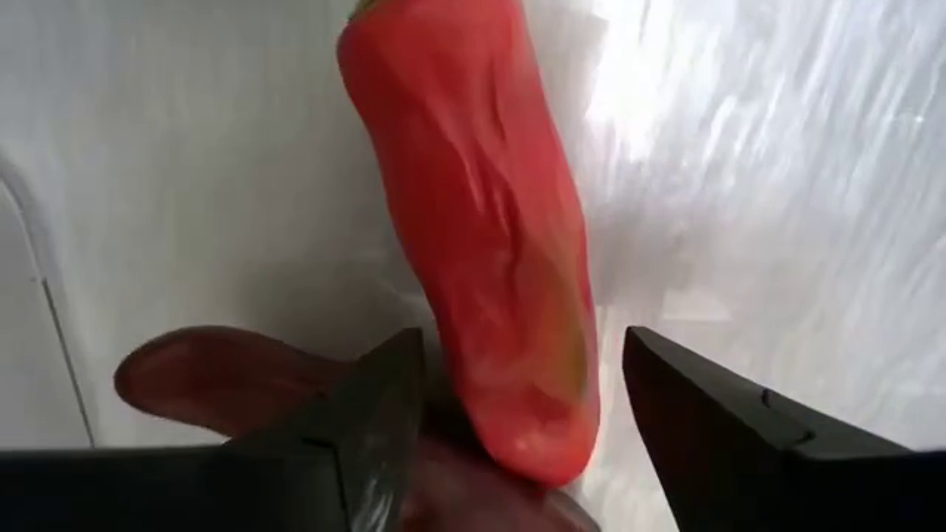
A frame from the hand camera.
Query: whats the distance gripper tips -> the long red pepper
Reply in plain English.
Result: Looks like 3.4 centimetres.
